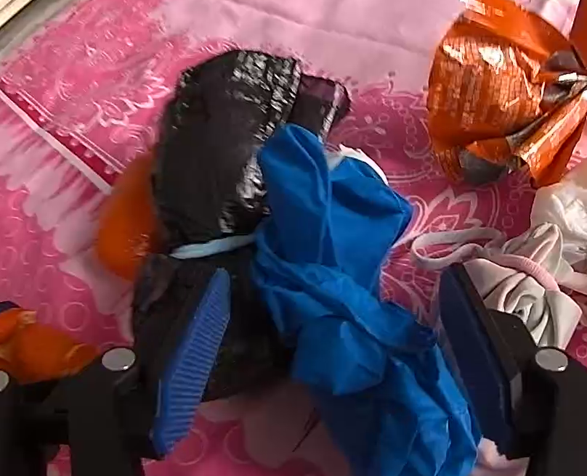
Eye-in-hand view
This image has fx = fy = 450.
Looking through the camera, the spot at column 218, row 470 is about 143 millimeters away.
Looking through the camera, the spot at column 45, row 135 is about 281 millimeters away.
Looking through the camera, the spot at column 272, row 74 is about 157 millimeters away.
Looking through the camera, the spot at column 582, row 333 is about 138 millimeters away.
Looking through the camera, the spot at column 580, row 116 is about 151 millimeters away.
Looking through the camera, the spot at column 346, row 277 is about 119 millimeters away.
